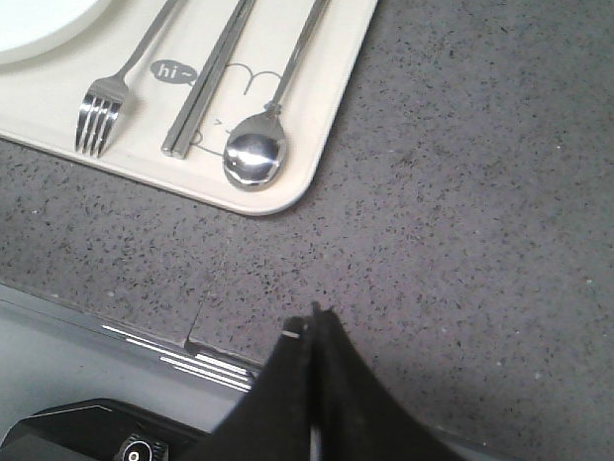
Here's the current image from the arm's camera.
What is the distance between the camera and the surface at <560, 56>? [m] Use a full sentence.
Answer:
The z-distance from the camera to the surface at <560, 56> is 0.341m.
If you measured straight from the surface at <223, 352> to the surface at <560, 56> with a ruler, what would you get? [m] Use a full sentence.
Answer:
The surface at <223, 352> and the surface at <560, 56> sit about 0.300m from each other.
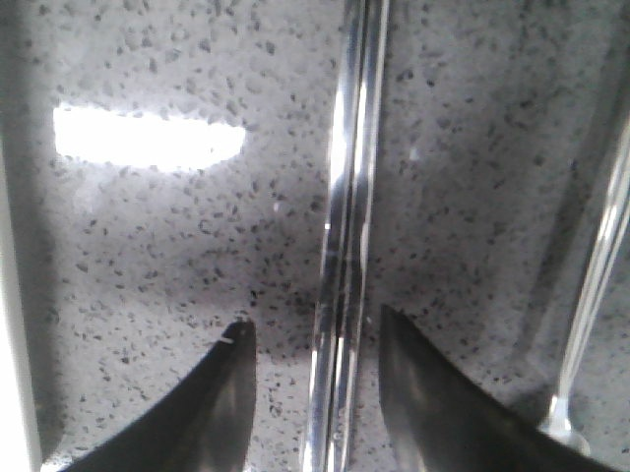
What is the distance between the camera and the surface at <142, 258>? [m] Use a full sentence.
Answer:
The z-distance from the camera to the surface at <142, 258> is 0.126m.
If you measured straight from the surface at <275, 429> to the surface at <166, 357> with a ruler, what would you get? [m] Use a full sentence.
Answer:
The surface at <275, 429> and the surface at <166, 357> sit about 0.040m from each other.
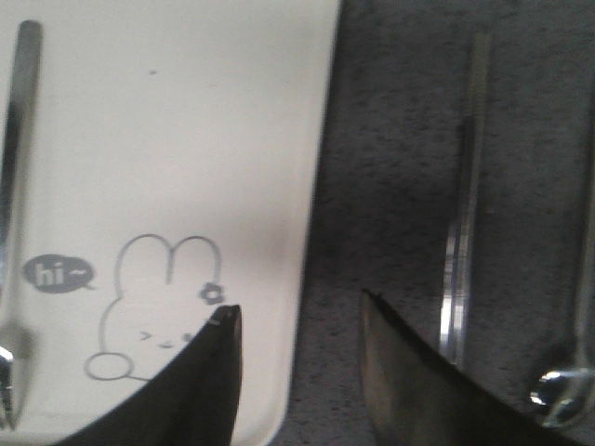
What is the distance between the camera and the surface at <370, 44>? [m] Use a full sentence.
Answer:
The z-distance from the camera to the surface at <370, 44> is 0.220m.
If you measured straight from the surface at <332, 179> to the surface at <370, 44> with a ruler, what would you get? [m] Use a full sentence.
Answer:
The surface at <332, 179> and the surface at <370, 44> sit about 0.067m from each other.
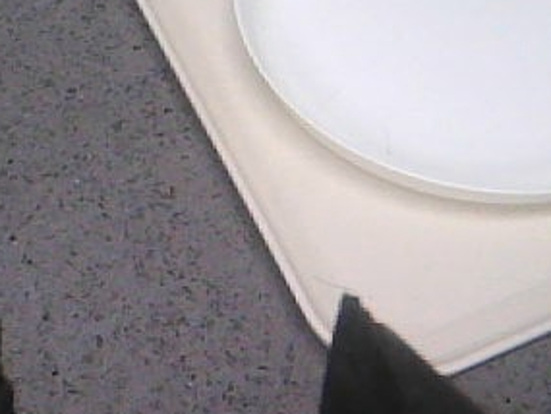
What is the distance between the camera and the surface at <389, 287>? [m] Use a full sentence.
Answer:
The z-distance from the camera to the surface at <389, 287> is 0.310m.
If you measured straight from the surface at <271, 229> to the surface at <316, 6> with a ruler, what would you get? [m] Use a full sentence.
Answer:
The surface at <271, 229> and the surface at <316, 6> sit about 0.103m from each other.
